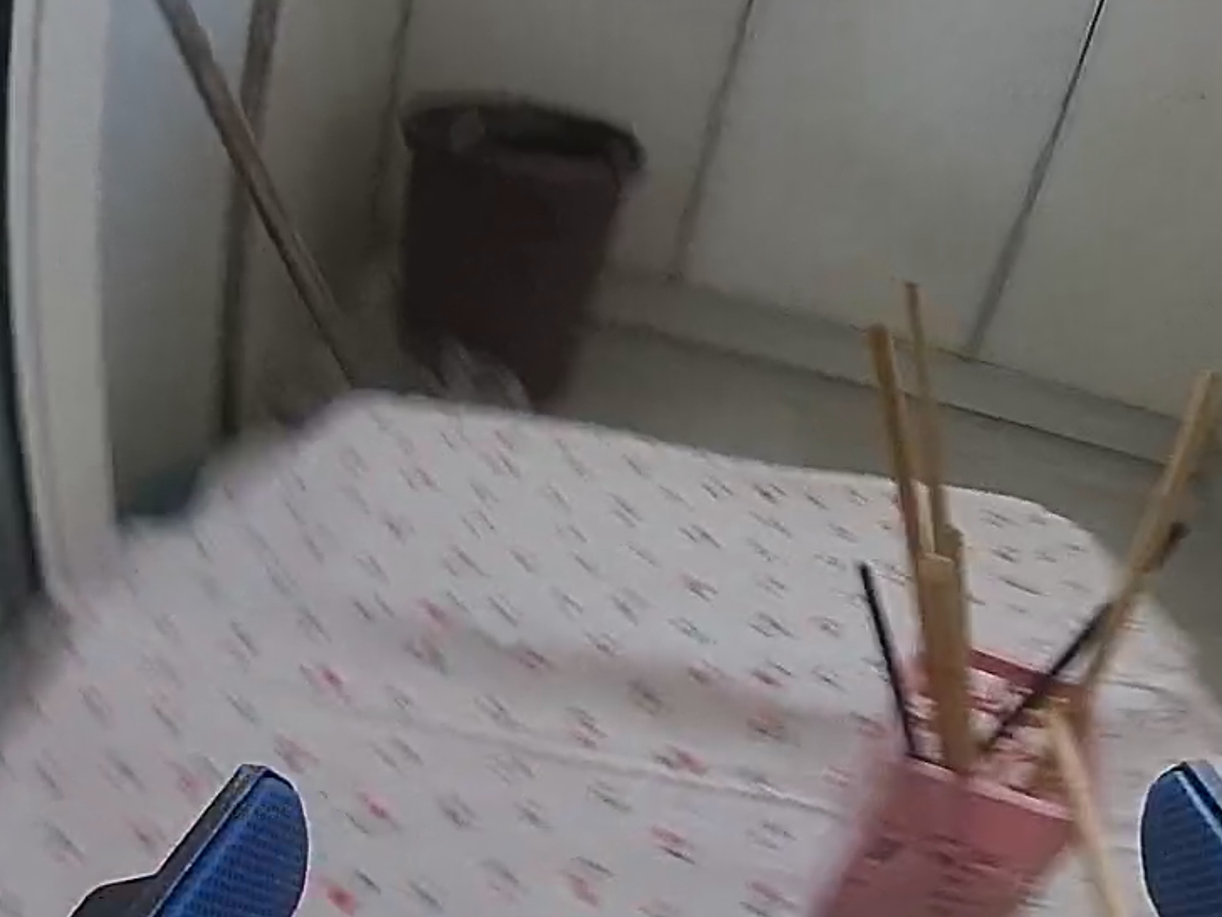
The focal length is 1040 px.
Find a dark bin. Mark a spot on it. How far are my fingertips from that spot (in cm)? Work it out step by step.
Where the fingertips would meet: pixel (727, 761), depth ~ 13.1 cm
Dark bin: pixel (511, 200), depth ~ 95.5 cm
Forward = object depth - fingertip depth = 95.5 - 13.1 = 82.4 cm
Right of the fingertips ~ -20.9 cm
Down from the fingertips ~ -31.4 cm
Distance = sqrt(forward**2 + right**2 + down**2) = sqrt(82.4**2 + (-20.9)**2 + (-31.4)**2) = 90.6 cm
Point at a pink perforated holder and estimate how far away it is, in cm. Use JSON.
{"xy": [949, 852], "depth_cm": 33.3}
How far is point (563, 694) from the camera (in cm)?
44.0
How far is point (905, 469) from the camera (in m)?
0.356
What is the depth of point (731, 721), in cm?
45.0
